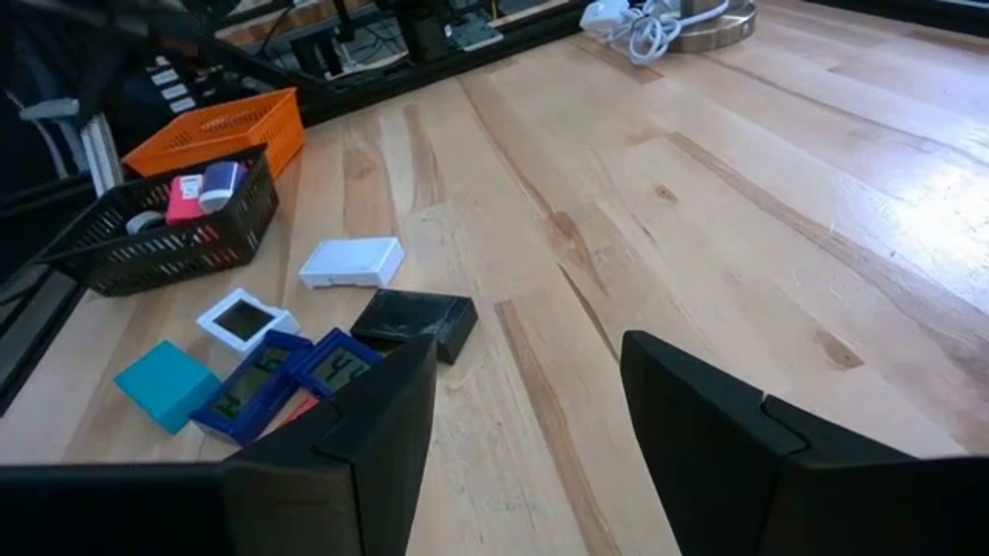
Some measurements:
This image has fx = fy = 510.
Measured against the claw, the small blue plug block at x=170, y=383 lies left.
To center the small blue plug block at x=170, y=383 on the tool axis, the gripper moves 7in to the left and 4in down.
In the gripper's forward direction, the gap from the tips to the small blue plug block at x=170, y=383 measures 6in.
